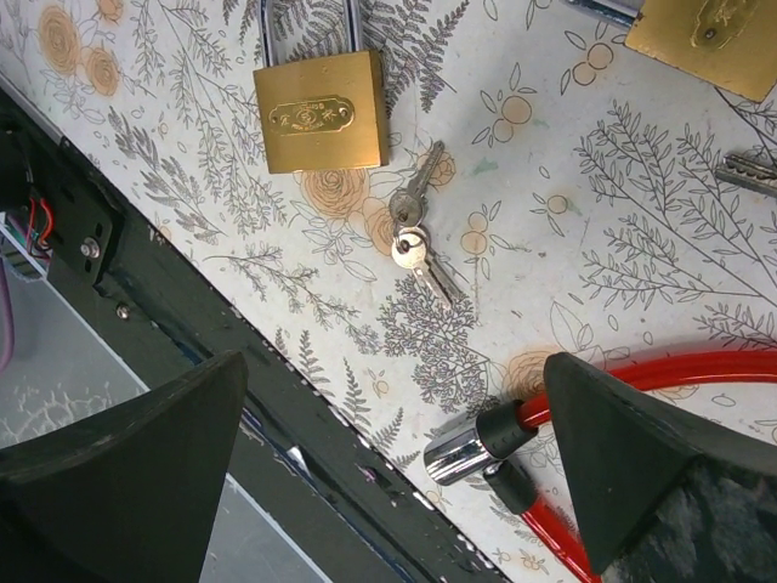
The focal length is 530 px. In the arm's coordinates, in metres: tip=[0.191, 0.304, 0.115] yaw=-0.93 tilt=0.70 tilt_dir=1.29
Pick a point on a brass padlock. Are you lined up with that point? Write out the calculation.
Brass padlock: at (319, 94)
Where the gripper would land if it went straight down: (506, 265)
Offset right in the picture ≈ -0.085 m
Offset up in the picture ≈ 0.076 m
Picture right, in the arm's axes = (cos(yaw), sin(yaw)) = (cos(-0.93), sin(-0.93)) = (0.598, -0.802)
Picture up, in the arm's axes = (-sin(yaw), cos(yaw)) = (0.802, 0.598)
Move = offset right × picture right + offset up × picture up = -0.085 × (0.598, -0.802) + 0.076 × (0.802, 0.598) = (0.010, 0.114) m
New position = tip + move = (0.191, 0.304) + (0.010, 0.114) = (0.201, 0.418) m
Distance to move = √(0.010² + 0.114²) = 0.114 m
Lined up (within 0.02 m)? 0.114 ≥ 0.02, so no
